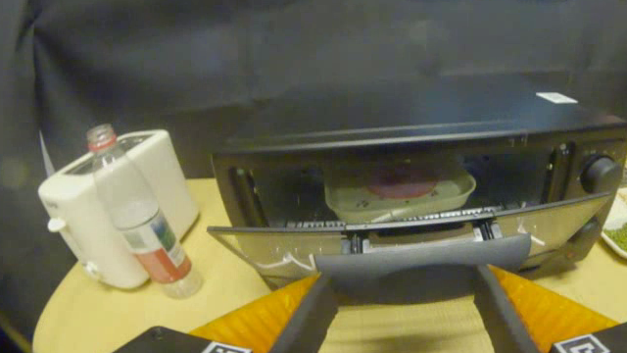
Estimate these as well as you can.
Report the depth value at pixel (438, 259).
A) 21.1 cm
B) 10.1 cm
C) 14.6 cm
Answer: C)
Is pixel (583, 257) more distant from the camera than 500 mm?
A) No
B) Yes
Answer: A)
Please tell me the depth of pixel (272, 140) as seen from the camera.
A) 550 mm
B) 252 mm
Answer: B)
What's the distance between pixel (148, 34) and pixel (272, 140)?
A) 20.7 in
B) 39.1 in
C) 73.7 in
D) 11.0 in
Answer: A)
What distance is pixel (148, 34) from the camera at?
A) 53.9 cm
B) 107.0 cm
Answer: A)
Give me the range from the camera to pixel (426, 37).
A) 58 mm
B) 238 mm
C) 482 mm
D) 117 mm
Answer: C)
